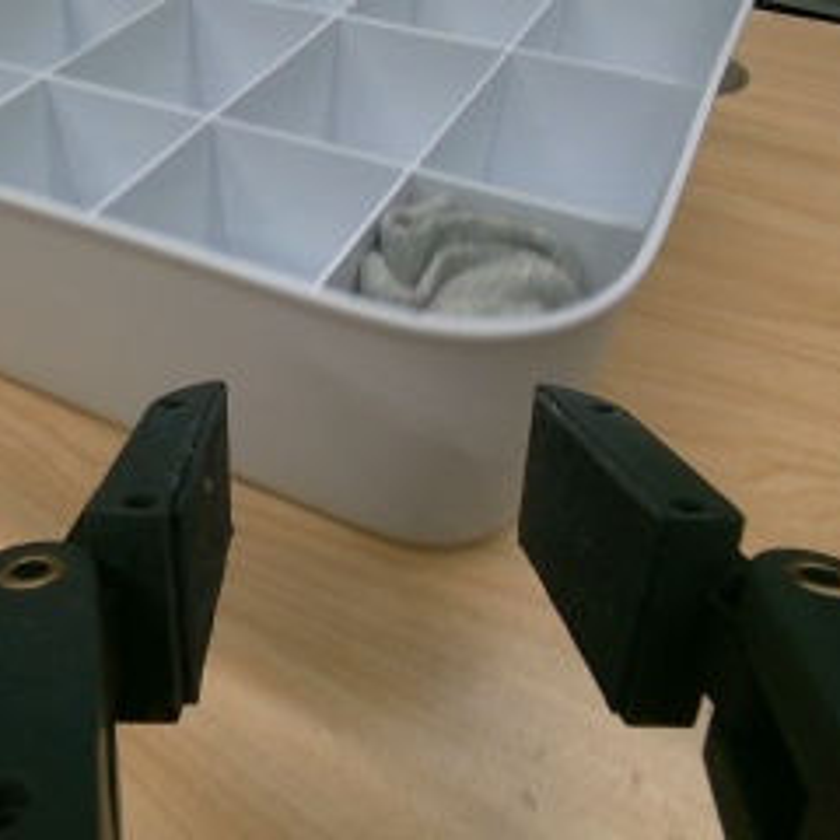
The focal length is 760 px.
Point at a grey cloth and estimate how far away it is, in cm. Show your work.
Location: (460, 260)
Opposite edges: (378, 240), (581, 291)
Apparent size = √((581 − 378)² + (291 − 240)²) = 209 px
Physical size ≈ 5.2 cm
Depth = focal length × physical size / apparent size = 760 × 5.2 / 209 = 18.9 cm
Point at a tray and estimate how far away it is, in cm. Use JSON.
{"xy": [85, 183], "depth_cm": 25.7}
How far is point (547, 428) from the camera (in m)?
0.10
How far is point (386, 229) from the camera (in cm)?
18.3
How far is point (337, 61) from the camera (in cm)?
26.0
